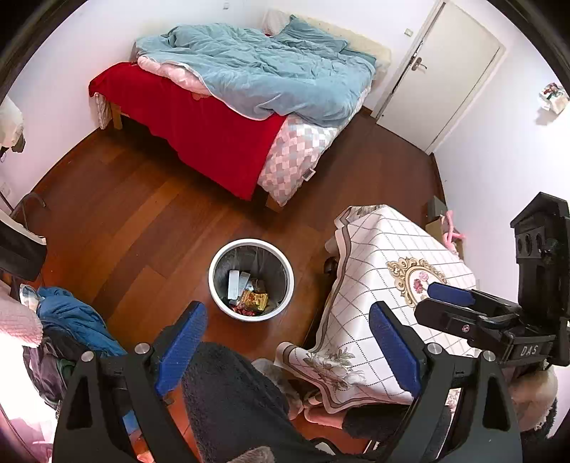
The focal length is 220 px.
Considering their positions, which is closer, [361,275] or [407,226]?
[361,275]

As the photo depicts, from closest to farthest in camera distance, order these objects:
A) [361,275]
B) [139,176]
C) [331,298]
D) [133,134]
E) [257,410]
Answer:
[257,410]
[361,275]
[331,298]
[139,176]
[133,134]

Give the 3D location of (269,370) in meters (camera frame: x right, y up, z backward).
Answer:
(-0.059, -0.450, -0.668)

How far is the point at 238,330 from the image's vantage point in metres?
0.776

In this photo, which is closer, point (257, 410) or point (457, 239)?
point (257, 410)

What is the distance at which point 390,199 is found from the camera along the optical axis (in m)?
1.457

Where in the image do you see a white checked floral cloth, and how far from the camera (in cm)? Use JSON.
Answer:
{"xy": [385, 285], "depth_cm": 52.3}

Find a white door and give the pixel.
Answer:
(442, 78)

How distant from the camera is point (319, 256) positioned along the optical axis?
3.422 feet

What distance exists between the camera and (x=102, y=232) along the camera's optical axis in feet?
2.537

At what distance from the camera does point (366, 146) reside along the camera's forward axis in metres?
1.758

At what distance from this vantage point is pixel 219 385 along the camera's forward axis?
1.009ft

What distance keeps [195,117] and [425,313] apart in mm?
977

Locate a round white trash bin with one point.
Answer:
(217, 285)

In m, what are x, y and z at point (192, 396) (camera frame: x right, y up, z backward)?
(-0.164, -0.271, -0.286)

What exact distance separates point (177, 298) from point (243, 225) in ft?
1.466

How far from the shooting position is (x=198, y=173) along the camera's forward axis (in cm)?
109.0

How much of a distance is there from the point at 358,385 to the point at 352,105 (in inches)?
39.75

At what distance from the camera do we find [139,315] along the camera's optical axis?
682 millimetres

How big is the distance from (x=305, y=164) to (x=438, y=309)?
72.0cm
